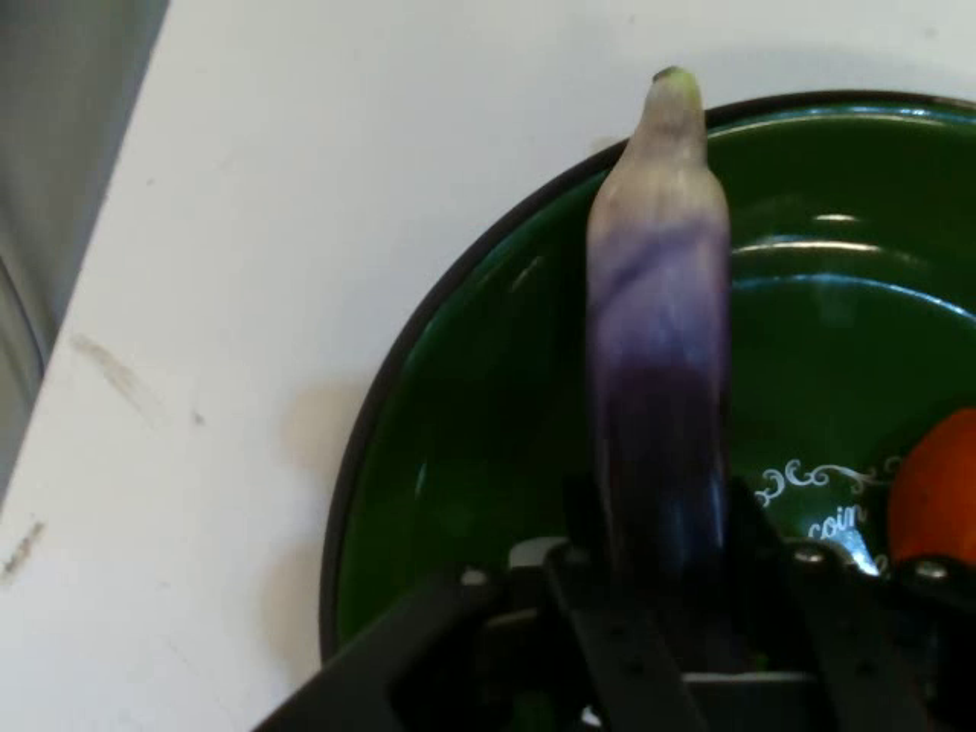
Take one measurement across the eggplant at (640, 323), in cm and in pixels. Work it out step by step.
Actual size ≈ 2.4 cm
Endpoints: (586, 323), (728, 325)
Apparent size = √((728 − 586)² + (325 − 323)²) = 142 px
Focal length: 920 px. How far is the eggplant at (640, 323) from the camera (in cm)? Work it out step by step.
Distance from the camera = focal length × actual size / apparent size = 920 × 2.4 / 142 = 15.5 cm
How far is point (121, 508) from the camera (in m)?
0.250
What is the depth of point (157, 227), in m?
0.258
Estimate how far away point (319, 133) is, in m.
0.255
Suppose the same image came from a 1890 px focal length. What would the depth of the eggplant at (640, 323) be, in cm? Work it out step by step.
Distance from the camera = focal length × actual size / apparent size = 1890 × 2.4 / 142 = 31.9 cm
